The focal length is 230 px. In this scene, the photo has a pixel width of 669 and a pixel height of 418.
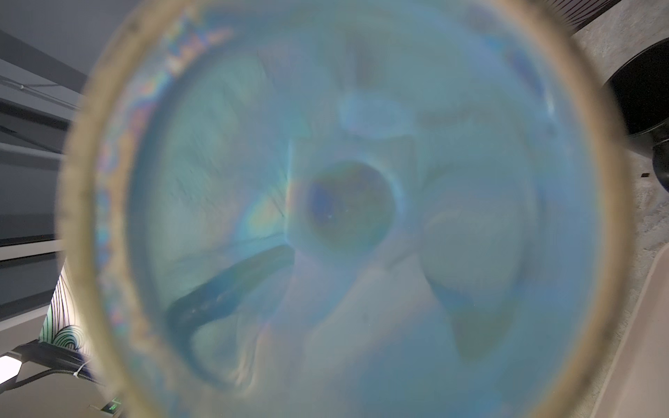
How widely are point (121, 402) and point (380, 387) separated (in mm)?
106

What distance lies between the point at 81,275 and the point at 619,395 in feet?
1.340

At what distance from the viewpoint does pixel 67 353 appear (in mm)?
590

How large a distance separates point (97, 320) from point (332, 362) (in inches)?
4.36

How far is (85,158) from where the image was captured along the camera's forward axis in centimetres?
11.5

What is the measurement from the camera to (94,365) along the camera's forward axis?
9.6 cm

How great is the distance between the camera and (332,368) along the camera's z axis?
0.233 feet

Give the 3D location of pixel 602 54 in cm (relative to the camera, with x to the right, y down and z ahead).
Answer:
(38.8, -21.0, 34.7)

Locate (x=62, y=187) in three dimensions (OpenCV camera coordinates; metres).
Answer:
(-0.134, -0.009, 0.113)

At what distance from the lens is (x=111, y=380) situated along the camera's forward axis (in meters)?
0.097

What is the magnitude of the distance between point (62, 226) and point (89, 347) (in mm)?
54

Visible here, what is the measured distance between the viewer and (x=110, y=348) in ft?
0.335

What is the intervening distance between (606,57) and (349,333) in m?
0.516

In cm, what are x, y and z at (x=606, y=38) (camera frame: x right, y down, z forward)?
(39.8, -23.6, 35.1)

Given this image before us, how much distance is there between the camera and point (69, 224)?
0.367ft

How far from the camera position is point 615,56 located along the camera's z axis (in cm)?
32.7

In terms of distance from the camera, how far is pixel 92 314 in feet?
0.346
